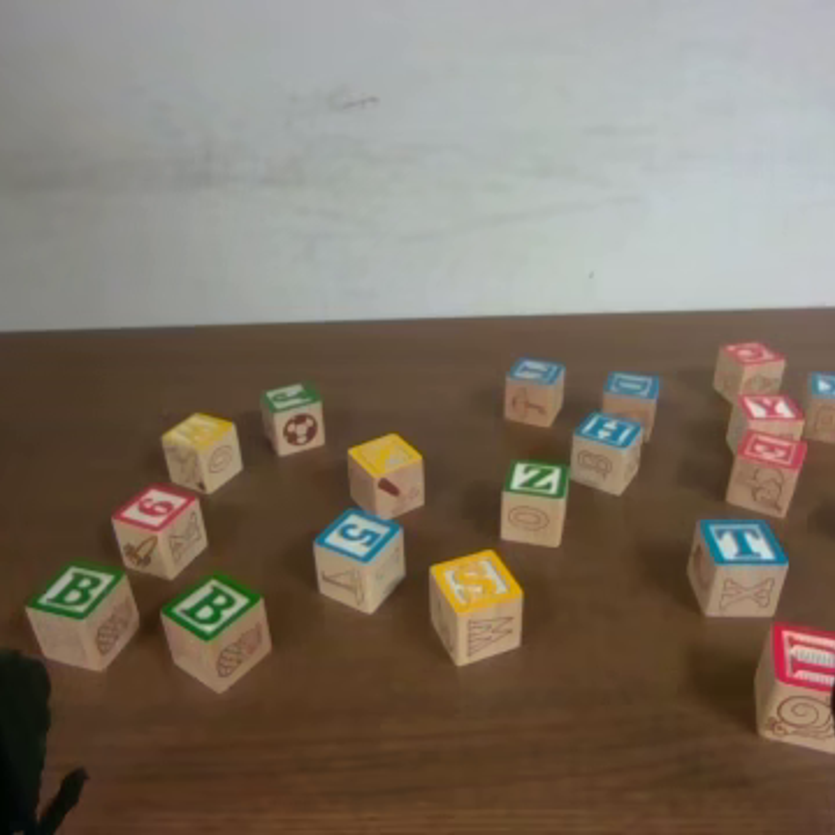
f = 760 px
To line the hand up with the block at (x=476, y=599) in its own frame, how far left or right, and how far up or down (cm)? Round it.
right: 2 centimetres, down: 12 centimetres
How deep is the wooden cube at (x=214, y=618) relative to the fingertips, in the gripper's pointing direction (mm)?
approx. 160 millimetres
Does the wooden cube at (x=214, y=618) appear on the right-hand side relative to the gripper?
no
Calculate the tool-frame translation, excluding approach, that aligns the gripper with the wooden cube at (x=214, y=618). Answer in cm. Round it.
left: 8 centimetres, down: 13 centimetres
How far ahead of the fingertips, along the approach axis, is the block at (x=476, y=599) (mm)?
approx. 167 millimetres
